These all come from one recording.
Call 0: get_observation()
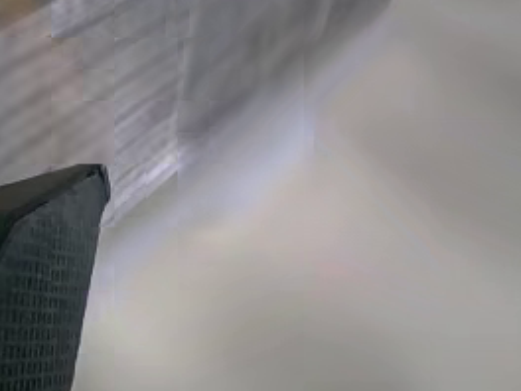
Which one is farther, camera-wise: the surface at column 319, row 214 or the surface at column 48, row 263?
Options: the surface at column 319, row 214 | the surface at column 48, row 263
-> the surface at column 319, row 214
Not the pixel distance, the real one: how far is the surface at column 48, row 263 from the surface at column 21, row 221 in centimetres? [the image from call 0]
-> 0.8 centimetres
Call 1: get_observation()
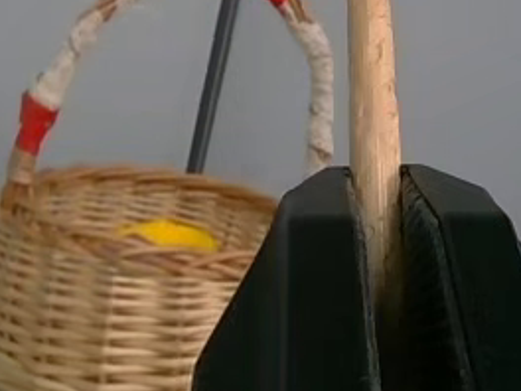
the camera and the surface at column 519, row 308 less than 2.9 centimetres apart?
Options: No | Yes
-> No
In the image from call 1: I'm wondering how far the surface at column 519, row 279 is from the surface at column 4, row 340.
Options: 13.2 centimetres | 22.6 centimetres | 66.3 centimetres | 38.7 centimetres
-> 38.7 centimetres
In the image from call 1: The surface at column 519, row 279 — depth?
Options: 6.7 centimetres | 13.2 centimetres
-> 6.7 centimetres
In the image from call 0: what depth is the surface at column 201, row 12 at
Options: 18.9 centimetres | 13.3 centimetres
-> 18.9 centimetres
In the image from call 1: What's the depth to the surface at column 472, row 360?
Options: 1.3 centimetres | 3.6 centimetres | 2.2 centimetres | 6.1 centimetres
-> 6.1 centimetres
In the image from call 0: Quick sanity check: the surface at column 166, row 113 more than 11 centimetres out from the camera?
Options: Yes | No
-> Yes
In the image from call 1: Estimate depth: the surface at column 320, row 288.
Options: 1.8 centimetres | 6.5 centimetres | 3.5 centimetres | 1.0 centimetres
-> 6.5 centimetres
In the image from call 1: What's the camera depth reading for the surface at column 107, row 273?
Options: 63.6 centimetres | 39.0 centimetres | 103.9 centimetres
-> 39.0 centimetres
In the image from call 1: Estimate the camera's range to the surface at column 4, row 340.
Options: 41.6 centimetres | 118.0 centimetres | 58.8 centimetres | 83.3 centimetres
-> 41.6 centimetres
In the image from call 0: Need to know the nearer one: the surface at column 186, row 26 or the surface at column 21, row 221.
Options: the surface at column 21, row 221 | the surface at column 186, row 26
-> the surface at column 21, row 221
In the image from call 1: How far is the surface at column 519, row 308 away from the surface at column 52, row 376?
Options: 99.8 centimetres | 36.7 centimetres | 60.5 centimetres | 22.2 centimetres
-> 36.7 centimetres
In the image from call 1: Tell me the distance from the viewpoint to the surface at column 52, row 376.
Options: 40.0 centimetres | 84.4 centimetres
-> 40.0 centimetres
